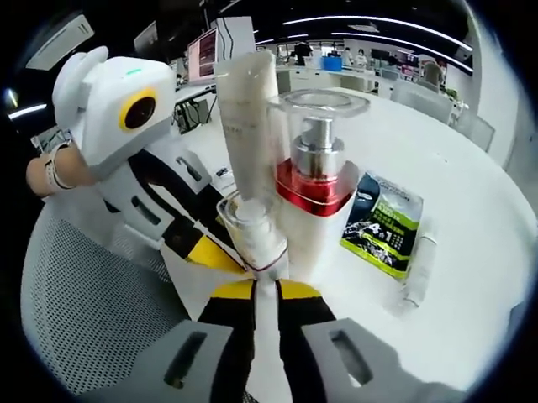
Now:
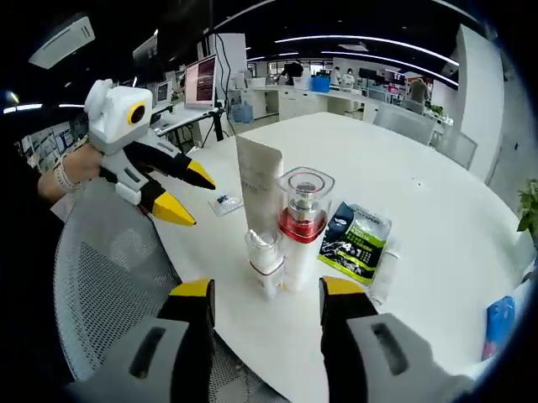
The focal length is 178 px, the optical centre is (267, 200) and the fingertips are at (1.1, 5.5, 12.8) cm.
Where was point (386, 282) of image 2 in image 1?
[423, 276]
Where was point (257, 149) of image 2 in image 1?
[238, 65]
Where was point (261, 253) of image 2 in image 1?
[248, 234]
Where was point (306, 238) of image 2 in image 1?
[325, 205]
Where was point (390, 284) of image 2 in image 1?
[428, 278]
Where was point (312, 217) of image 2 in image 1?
[333, 169]
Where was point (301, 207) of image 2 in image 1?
[314, 145]
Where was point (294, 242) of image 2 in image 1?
[304, 213]
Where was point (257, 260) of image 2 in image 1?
[245, 247]
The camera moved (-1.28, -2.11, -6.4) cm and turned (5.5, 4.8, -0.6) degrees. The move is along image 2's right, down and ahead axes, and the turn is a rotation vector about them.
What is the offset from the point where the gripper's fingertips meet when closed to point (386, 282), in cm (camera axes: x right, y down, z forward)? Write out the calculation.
In image 1: (423, 276)
Lens distortion: too large to triangulate
Estimated depth ≈ 18.1 cm
Right of the camera ≈ 16.0 cm
Down from the camera ≈ 11.1 cm
Offset = (right, down, depth) - fingertips = (16.0, 11.1, 18.1) - (1.1, 5.5, 12.8) = (14.9, 5.6, 5.3) cm
Would the fingertips close on that exact spot? no
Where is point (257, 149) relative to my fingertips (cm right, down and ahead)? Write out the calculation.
In image 1: (238, 65)
Lens distortion: too large to triangulate
Estimated depth ≈ 14.0 cm
Right of the camera = (x - centre x) * depth / focal length = (257 - 267) * 14.0 / 178 = -0.8 cm
Down from the camera = (y - centre y) * depth / focal length = (149 - 200) * 14.0 / 178 = -4.0 cm
Offset = (right, down, depth) - fingertips = (-0.8, -4.0, 14.0) - (1.1, 5.5, 12.8) = (-1.9, -9.5, 1.2) cm
Would the fingertips close on that exact spot? no
